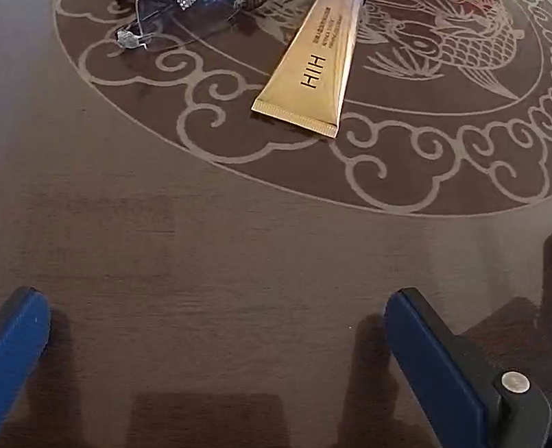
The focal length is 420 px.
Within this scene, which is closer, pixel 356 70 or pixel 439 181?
pixel 439 181

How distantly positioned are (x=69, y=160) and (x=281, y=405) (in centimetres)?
10.9

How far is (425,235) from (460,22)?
15.3 cm

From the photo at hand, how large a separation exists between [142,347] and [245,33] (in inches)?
5.65

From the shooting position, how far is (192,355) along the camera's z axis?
0.12 m

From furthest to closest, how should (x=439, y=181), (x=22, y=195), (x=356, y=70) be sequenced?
(x=356, y=70), (x=439, y=181), (x=22, y=195)

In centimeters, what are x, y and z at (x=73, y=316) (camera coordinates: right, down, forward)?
(-5.9, 2.9, 11.4)

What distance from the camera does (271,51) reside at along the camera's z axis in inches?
6.99

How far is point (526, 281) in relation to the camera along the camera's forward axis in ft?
0.46

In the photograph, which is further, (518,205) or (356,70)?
(356,70)

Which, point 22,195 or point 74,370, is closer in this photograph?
point 74,370

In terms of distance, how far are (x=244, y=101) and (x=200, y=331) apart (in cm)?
9.1

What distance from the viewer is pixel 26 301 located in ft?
0.32

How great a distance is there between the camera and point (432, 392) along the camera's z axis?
0.09 meters

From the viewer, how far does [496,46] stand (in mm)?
210

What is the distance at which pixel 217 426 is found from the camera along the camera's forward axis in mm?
107

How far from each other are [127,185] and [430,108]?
131 mm

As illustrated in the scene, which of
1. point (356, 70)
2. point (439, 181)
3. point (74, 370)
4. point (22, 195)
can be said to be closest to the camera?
point (74, 370)

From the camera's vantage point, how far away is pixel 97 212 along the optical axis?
13.0 centimetres

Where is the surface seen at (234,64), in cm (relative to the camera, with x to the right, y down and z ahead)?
(-1.7, -6.8, 17.0)

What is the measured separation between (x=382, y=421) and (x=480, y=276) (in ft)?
0.20

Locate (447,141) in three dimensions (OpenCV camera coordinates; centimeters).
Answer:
(7.3, -3.3, 16.6)

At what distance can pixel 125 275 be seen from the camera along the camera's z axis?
12.3 cm
